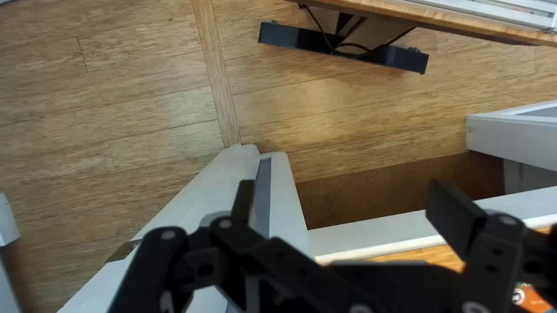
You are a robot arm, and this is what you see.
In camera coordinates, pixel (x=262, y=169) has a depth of 109 cm.
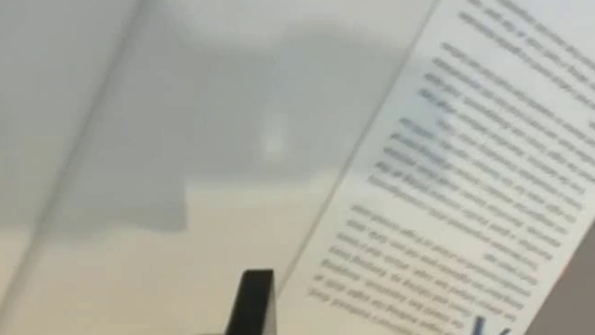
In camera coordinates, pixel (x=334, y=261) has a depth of 22 cm.
